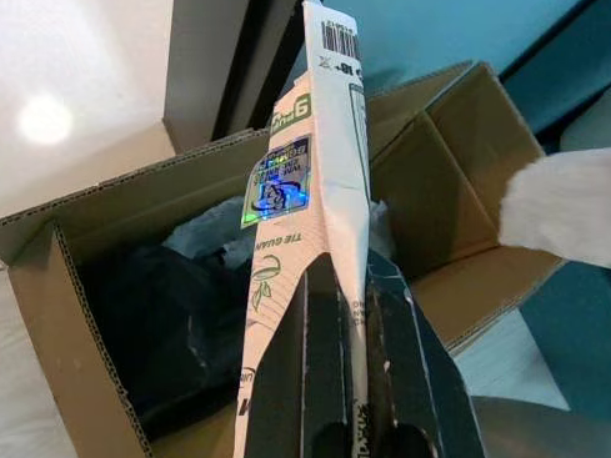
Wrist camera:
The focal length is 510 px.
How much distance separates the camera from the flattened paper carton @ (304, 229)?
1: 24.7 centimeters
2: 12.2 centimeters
2: 12.2 centimeters

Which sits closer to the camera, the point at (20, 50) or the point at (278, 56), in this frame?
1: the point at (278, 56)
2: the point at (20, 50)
1: the point at (278, 56)

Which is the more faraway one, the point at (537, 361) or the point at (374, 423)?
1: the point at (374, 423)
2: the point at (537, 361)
2: the point at (537, 361)

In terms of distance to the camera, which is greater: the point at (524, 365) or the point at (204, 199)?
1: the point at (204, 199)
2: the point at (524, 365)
2: the point at (524, 365)

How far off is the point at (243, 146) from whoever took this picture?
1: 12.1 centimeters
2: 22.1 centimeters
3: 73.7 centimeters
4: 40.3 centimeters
4: 40.3 centimeters

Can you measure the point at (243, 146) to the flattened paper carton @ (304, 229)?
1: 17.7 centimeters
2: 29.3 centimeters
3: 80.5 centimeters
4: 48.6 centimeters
2: 29.3 centimeters

